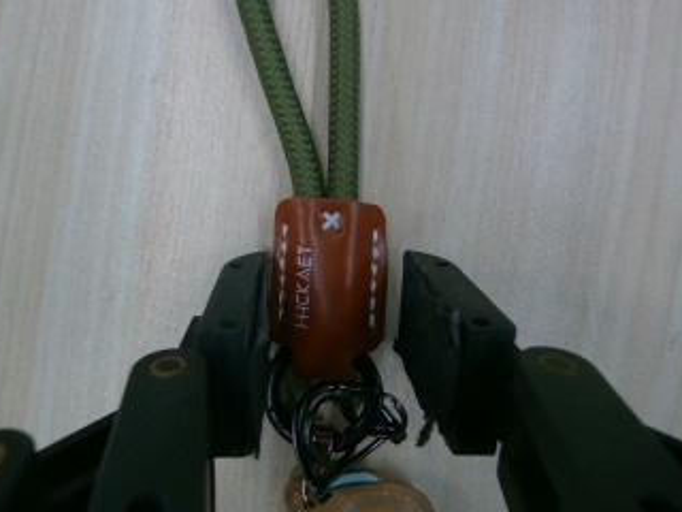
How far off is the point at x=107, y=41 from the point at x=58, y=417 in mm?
approximately 91 millimeters

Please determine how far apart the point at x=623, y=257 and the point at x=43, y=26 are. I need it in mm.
approximately 150 millimeters

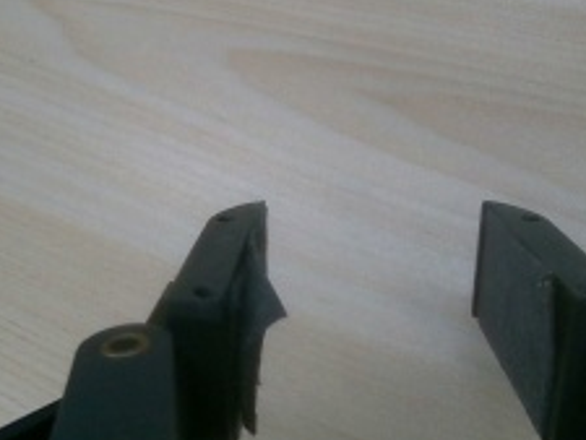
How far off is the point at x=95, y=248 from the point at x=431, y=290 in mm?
approximately 96 millimeters

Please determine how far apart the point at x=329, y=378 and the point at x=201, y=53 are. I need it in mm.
approximately 108 millimeters

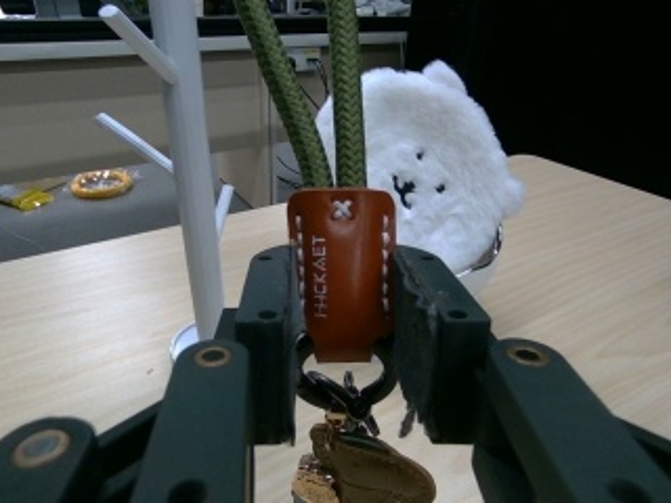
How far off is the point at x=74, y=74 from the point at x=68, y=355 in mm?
approximately 1249 millimeters

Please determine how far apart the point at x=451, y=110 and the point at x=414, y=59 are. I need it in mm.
approximately 1311 millimeters

